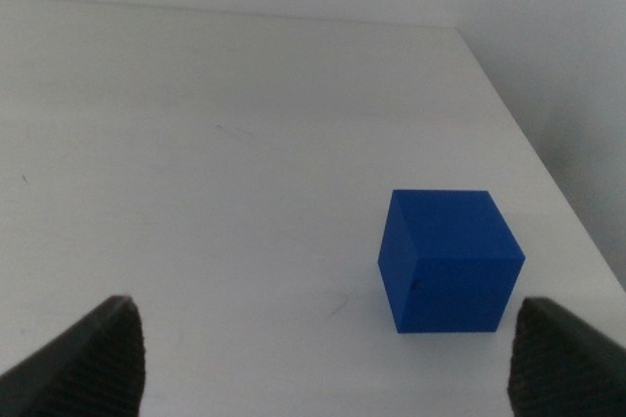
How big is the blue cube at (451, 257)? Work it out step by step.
Real size ≈ 6.9 cm
Edge pixels: (451, 191), (451, 331)
Size in the image = 331 - 191 = 140 px
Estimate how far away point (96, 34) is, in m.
0.545
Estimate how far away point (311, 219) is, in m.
0.366
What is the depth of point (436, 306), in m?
0.290
